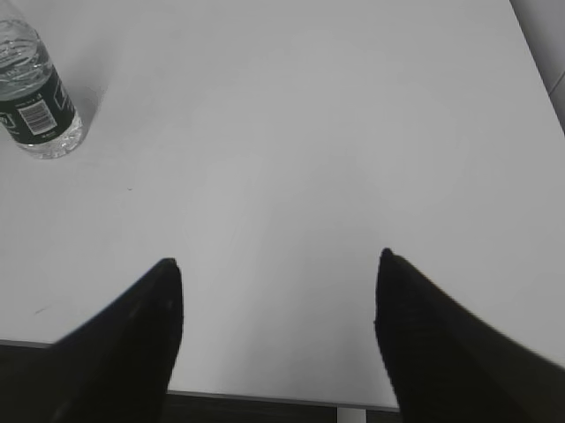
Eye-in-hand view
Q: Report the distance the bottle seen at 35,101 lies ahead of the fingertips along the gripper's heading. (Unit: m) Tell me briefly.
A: About 0.263 meters along the axis.
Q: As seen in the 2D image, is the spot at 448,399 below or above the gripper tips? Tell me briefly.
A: The spot at 448,399 appears below the gripper tips in the 2D image.
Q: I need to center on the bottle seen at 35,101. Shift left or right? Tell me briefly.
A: Left for the bottle seen at 35,101.
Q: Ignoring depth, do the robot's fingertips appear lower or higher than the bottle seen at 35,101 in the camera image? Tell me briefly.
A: In the camera image, the robot's fingertips appear lower than the bottle seen at 35,101.
